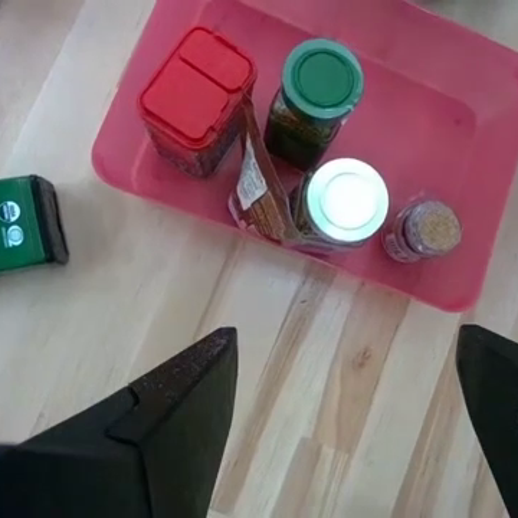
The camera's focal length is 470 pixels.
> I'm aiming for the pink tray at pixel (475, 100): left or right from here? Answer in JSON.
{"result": "right"}
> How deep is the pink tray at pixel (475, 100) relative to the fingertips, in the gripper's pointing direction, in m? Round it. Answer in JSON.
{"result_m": 0.30}
